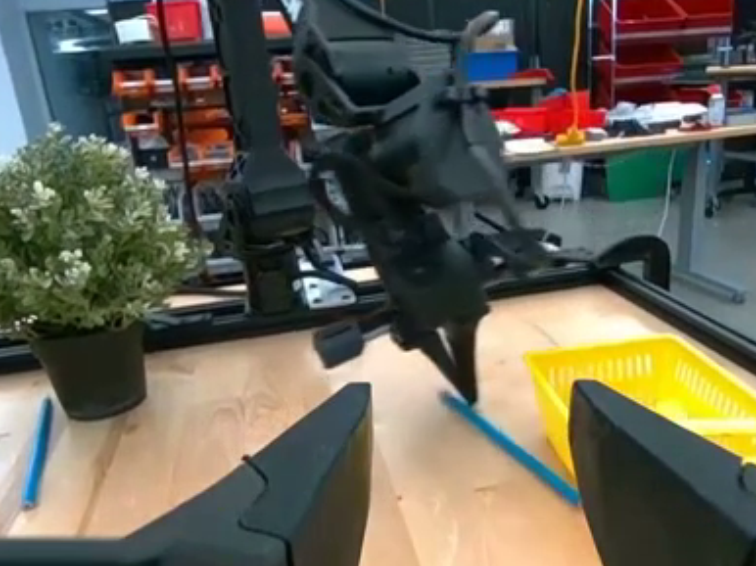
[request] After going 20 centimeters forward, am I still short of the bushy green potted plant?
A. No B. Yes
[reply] B
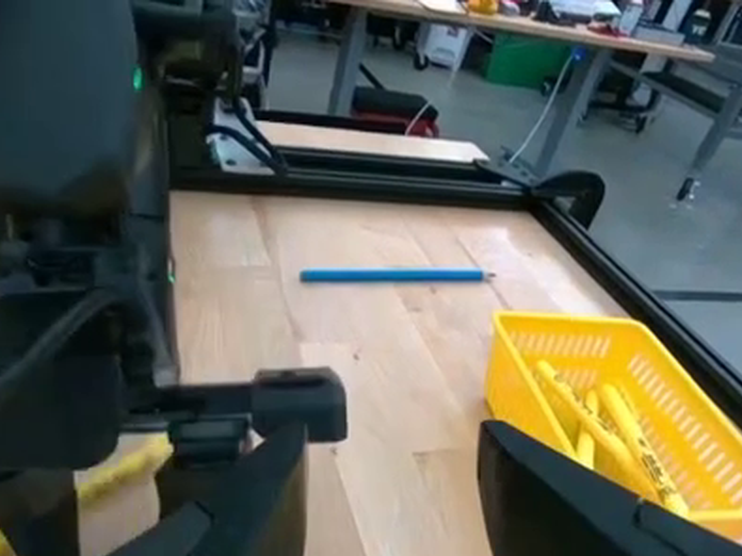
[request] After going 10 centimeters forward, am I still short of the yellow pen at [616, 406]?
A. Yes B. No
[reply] A
